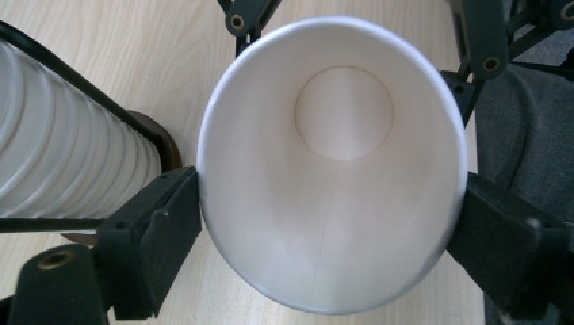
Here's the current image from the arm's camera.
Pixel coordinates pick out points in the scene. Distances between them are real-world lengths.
The segment joining point (266, 15) and point (366, 98) has a length of 57 mm.
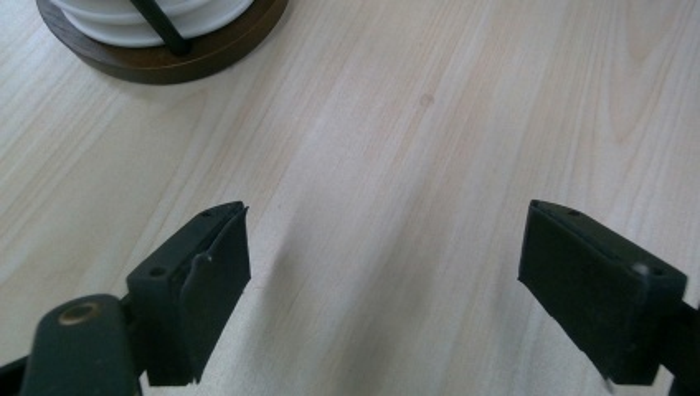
The segment joining point (601, 215) and point (76, 233) has a length of 203 mm.
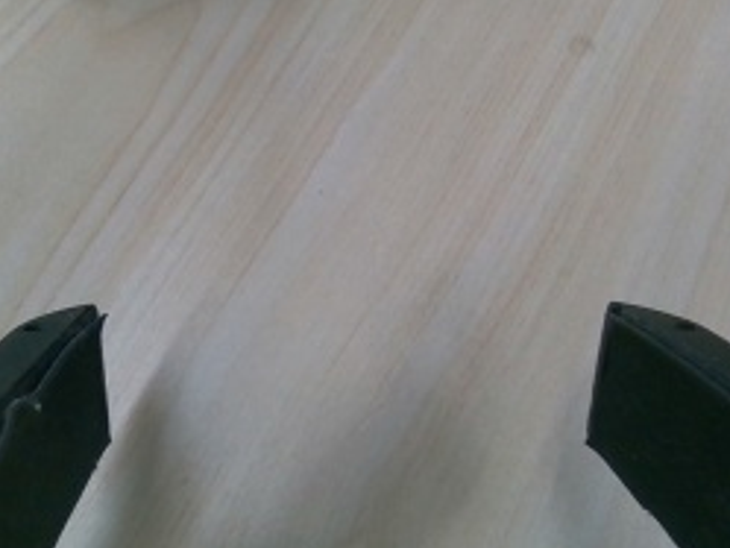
The segment joining point (206, 338) and point (684, 212) has a length of 108 mm.
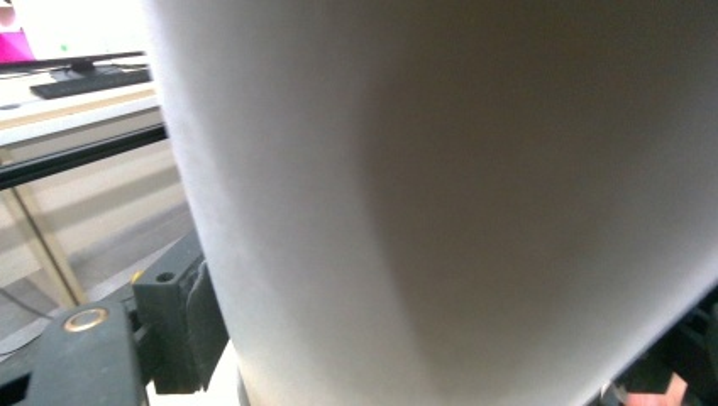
The segment joining point (163, 344) and point (78, 148) has a length of 1027 mm.
